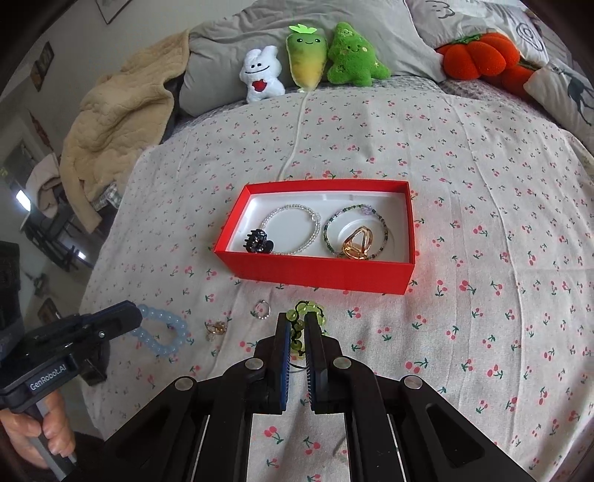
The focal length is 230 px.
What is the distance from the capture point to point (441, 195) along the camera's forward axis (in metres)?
0.22

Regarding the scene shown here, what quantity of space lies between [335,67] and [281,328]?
0.61 m

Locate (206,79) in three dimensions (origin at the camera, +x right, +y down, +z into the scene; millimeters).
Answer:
(-298, -592, 528)

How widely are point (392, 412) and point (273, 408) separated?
4.2 cm

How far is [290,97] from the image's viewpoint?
405 mm

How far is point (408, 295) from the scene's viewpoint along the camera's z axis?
0.19 m

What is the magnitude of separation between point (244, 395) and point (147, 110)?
95.9 centimetres

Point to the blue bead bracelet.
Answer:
(163,329)

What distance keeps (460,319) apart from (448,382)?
0.06 meters

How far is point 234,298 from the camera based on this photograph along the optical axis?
0.772 ft

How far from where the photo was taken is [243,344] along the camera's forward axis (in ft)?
0.68

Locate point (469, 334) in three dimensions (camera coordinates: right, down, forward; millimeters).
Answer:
(146, 63, 148)

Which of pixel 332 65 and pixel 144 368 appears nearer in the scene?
pixel 144 368

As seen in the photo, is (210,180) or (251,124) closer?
(210,180)

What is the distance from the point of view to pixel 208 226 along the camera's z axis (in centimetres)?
30.3

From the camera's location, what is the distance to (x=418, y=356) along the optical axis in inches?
6.10

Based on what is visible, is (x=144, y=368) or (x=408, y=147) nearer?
(x=144, y=368)

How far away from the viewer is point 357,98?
33.2 centimetres

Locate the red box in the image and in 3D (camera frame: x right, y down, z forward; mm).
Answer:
(319, 272), at (17, 10, 191)
